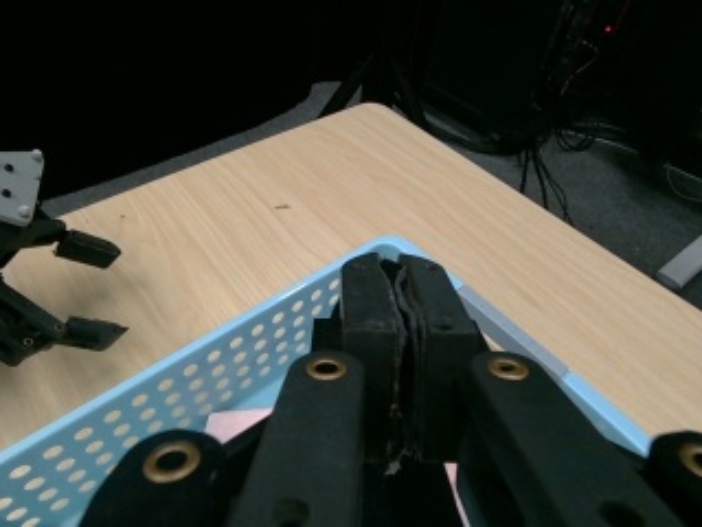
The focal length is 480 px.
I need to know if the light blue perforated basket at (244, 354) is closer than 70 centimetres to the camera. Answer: yep
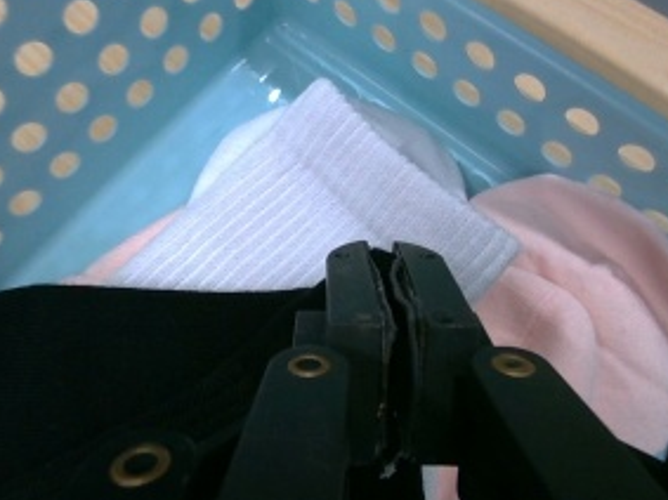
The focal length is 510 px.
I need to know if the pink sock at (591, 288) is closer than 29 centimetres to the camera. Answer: yep
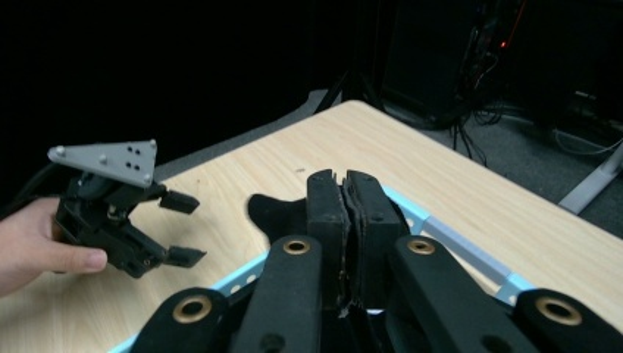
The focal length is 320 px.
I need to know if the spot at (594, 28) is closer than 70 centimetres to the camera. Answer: nope
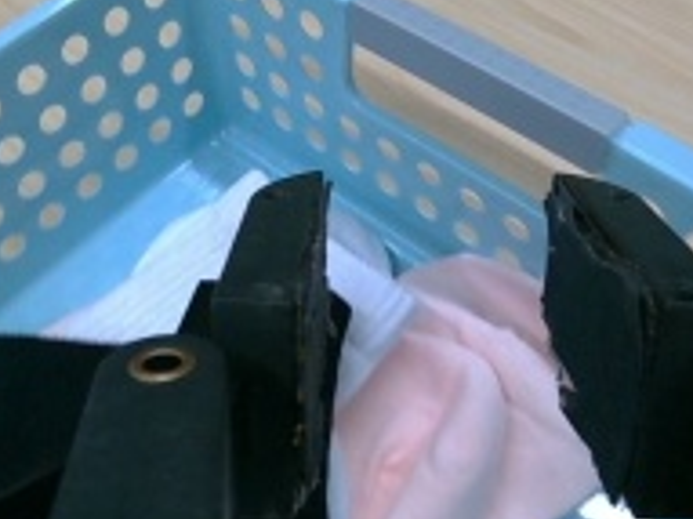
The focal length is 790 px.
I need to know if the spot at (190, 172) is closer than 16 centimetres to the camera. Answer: nope
